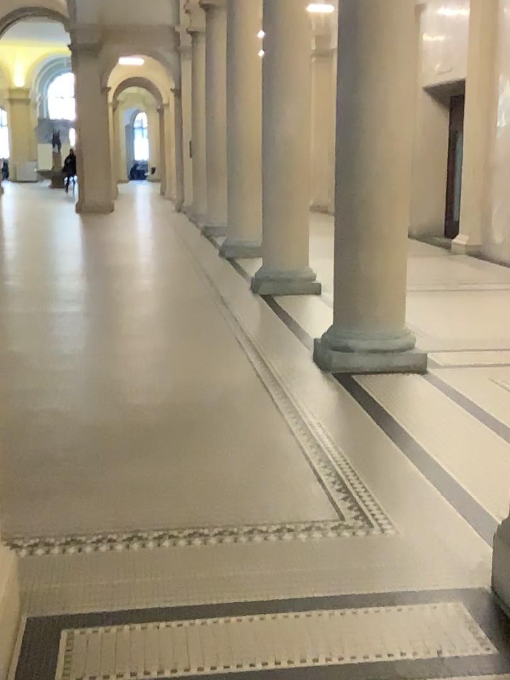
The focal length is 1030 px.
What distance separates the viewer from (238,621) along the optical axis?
3407 mm

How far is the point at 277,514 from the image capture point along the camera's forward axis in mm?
4351

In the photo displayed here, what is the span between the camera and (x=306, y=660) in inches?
123

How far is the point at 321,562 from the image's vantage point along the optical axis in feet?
12.8

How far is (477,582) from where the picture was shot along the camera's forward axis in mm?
3714

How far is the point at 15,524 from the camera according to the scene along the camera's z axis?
4243mm

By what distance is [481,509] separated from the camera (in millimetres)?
4407

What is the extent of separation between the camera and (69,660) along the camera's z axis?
3.16 m
